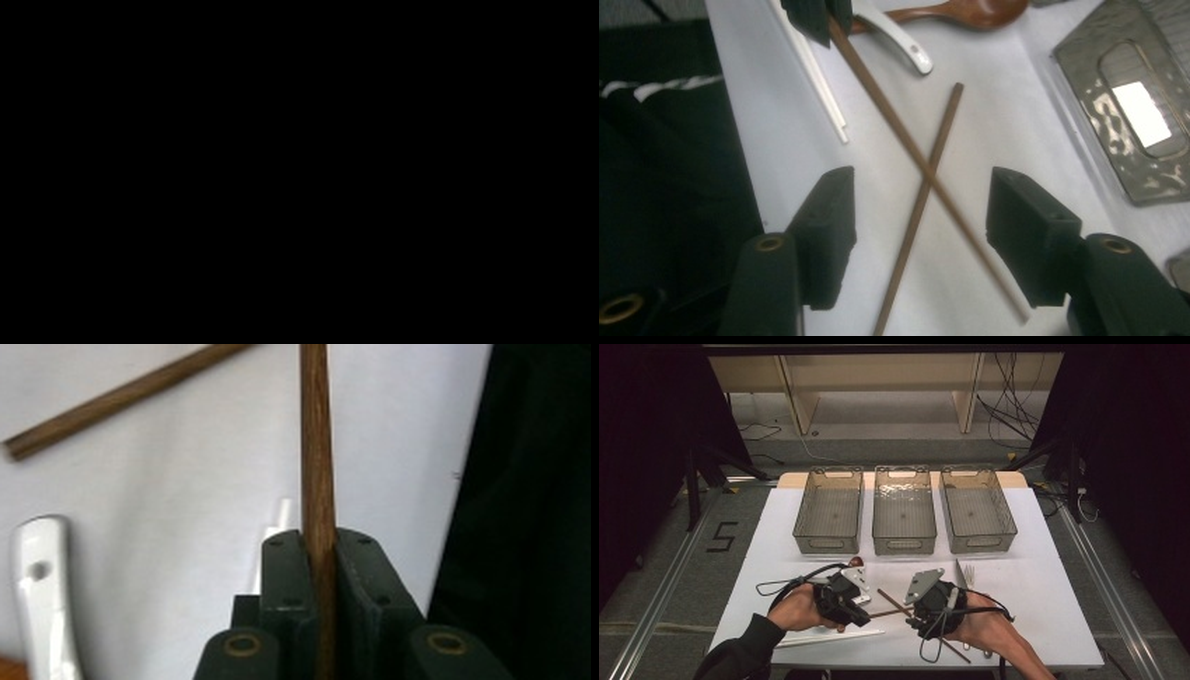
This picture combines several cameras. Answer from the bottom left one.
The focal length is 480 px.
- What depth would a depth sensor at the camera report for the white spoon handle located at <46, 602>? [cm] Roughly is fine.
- 14cm
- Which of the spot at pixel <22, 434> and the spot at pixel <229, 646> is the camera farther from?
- the spot at pixel <22, 434>
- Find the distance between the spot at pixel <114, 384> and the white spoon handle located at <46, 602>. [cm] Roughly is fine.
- 8cm
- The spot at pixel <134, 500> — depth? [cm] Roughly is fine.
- 17cm
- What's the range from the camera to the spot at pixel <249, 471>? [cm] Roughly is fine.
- 18cm
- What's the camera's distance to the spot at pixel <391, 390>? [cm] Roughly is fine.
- 20cm
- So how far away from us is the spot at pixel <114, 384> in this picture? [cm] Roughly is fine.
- 18cm
